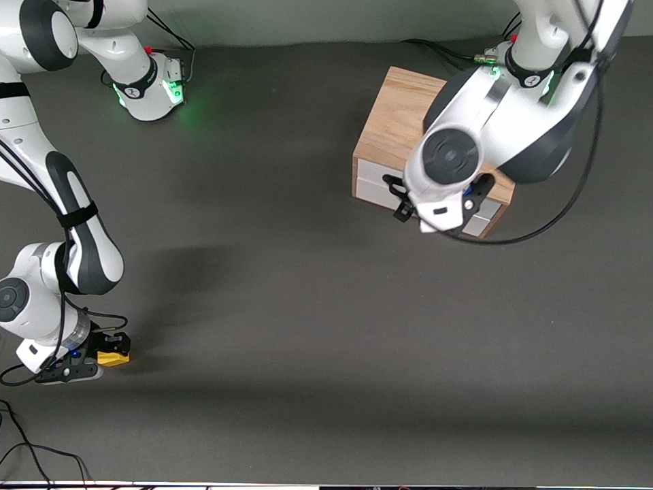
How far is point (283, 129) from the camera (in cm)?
123.2
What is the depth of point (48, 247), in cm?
77.2
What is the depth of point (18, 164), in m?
0.674
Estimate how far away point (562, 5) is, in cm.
56.6
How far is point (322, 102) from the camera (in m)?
1.253
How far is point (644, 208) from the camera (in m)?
1.110
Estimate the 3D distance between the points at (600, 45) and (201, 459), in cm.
101.1
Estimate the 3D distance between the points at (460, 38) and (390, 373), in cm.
99.3
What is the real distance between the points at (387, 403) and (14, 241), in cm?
102.6
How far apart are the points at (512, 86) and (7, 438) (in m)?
1.204
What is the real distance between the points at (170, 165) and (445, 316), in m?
0.822
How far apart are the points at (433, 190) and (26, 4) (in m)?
0.655
